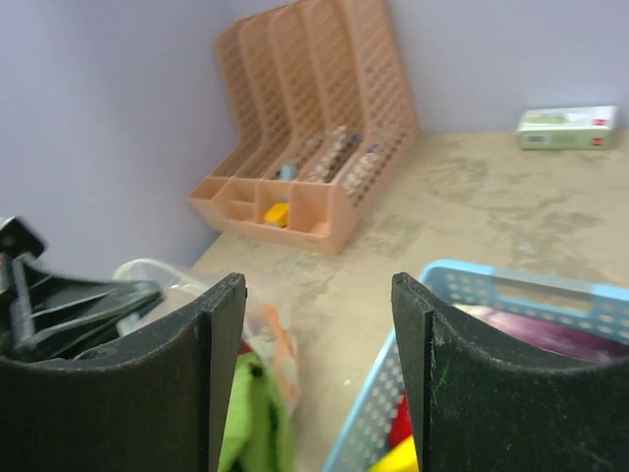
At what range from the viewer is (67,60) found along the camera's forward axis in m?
0.587

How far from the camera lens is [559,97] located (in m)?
0.556

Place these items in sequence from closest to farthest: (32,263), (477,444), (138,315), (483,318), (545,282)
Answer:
(477,444)
(138,315)
(32,263)
(545,282)
(483,318)

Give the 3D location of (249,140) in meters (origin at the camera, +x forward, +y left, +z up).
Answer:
(0.839, 0.138, 0.204)

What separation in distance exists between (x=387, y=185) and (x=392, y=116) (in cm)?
11.6

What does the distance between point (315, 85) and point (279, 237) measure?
0.315 m

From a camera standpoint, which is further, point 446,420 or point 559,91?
point 559,91

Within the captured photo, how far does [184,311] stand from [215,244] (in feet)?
2.198

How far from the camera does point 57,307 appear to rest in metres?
0.265

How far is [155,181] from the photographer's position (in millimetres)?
710

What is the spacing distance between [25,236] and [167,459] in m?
0.345

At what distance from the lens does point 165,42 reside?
69.3 centimetres

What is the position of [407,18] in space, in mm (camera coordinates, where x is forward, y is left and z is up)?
(601, -144, 336)

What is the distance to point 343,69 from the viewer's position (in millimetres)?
680

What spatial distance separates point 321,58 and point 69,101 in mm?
397

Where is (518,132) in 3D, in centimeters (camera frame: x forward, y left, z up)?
(56.8, -30.1, 15.3)

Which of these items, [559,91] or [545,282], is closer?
[545,282]

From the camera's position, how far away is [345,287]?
0.541 metres

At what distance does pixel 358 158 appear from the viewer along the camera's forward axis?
0.605 m

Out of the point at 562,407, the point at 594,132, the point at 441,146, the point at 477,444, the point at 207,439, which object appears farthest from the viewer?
the point at 441,146

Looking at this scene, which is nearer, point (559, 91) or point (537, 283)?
point (537, 283)

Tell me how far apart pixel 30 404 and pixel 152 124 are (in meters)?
0.730

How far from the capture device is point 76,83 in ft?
1.967
